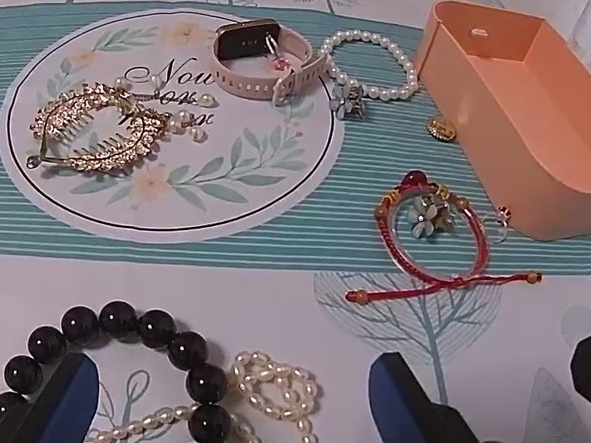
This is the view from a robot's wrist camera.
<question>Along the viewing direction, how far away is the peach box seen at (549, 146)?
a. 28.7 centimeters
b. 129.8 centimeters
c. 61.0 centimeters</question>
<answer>a</answer>
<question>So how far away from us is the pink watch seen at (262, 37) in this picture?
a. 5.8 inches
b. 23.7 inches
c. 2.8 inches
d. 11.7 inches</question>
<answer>d</answer>
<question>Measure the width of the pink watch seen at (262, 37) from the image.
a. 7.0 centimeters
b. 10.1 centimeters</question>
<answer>a</answer>
